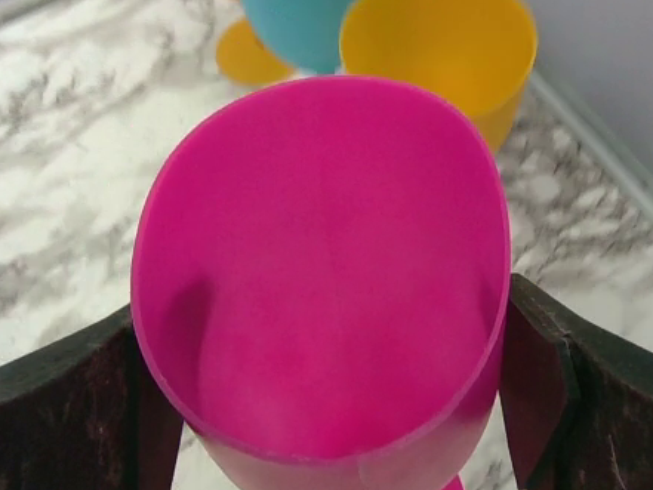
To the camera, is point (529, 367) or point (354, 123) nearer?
point (529, 367)

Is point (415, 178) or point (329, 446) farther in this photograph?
point (329, 446)

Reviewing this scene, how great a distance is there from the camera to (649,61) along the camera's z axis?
36.2 centimetres

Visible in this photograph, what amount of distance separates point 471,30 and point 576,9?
0.644ft

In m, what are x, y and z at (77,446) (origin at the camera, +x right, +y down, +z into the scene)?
(-0.035, 0.028, 0.087)

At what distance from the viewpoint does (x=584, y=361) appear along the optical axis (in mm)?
88

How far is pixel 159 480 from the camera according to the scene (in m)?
0.119

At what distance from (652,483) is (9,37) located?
565 mm

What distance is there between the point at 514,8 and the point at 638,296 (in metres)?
0.205

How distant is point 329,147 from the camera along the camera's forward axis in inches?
5.54

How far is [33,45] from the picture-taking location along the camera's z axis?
49.2 centimetres

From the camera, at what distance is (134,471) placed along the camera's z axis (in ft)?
0.349

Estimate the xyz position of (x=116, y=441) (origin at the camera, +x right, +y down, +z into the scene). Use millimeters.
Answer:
(-34, 32, 99)

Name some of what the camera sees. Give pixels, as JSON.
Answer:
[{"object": "pink wine glass", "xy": [326, 284]}]

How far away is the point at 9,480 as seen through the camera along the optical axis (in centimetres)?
7.1

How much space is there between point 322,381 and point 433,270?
0.164 feet

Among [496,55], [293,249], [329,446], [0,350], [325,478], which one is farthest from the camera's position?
[0,350]

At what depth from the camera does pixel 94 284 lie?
0.395m
